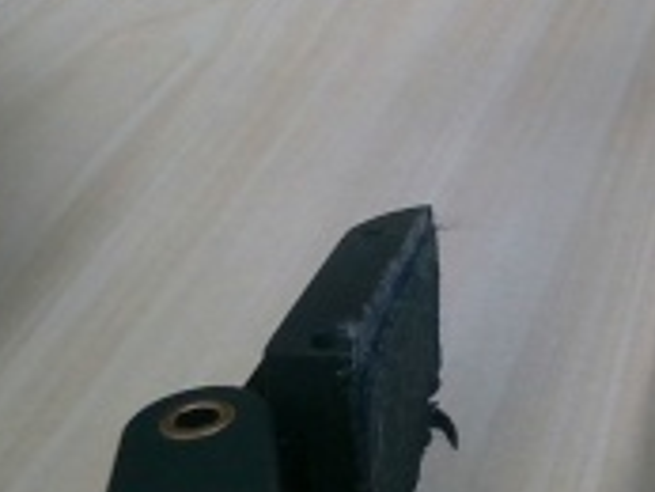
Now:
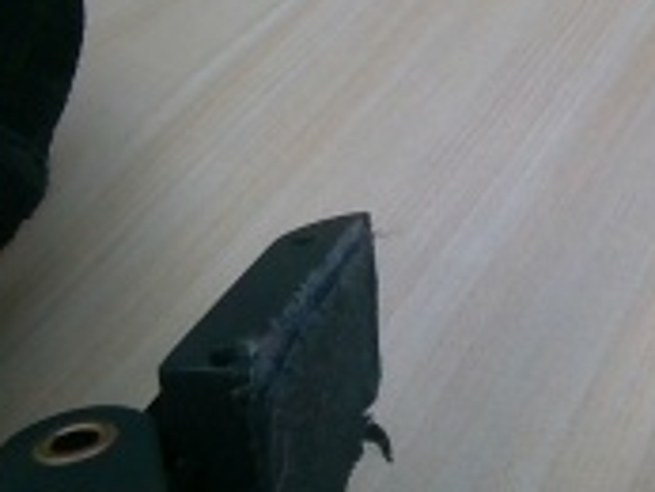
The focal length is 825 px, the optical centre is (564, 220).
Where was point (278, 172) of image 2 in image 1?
[189, 230]
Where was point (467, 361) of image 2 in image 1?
hidden
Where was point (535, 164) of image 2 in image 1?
[437, 188]
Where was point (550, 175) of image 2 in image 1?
[453, 197]
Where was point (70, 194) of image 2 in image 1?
out of view
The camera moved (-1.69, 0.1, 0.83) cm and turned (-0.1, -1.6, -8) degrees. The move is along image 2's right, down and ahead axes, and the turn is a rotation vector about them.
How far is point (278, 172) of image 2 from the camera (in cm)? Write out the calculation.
Match in image 1: (189, 230)
Lens distortion: small
Corrected for the turn = (189, 230) rotated by (0.1, 1.6, 8) degrees = (219, 178)
Disparity in x = 219 - 278 = -59 px
Pixels from centre = 219 - 564 = -345 px
Depth = (focal length · move right - pixels from centre · move ahead) / disparity = (825 · (-1.69) - (-345) · 0.83) / (-59) = (-1394.25 - (-286.35)) / (-59) = -1107.9 / (-59) = 18.8 cm
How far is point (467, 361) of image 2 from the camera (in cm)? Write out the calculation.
Match in image 1: hidden, so can't triangulate
Depth by eye ≈ 16.0 cm
